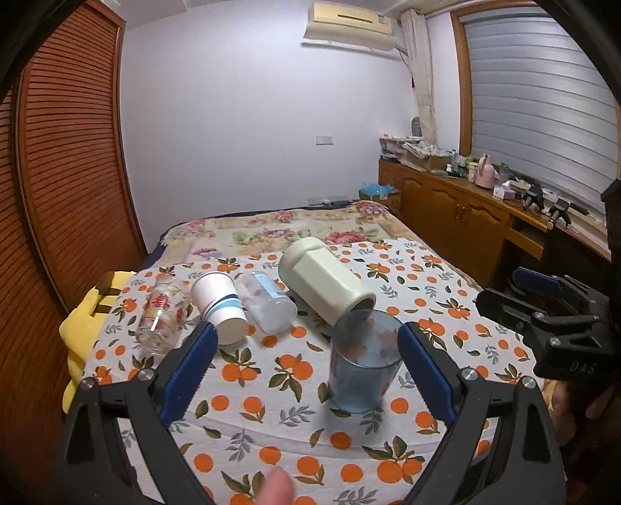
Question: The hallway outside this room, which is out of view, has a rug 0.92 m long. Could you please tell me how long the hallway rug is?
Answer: The hallway rug is 0.92 m long.

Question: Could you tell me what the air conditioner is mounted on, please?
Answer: The air conditioner is mounted on the white wall.

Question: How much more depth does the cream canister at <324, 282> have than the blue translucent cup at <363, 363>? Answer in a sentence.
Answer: It's 0.144 m deeper.

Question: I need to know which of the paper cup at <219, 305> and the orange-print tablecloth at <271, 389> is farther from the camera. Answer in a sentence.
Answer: It's the paper cup.

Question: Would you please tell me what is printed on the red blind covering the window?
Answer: The blind is grey, with no visible print.

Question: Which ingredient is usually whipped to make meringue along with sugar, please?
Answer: Egg whites

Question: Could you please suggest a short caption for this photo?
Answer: Gripper reaching toward cups in a bedroom

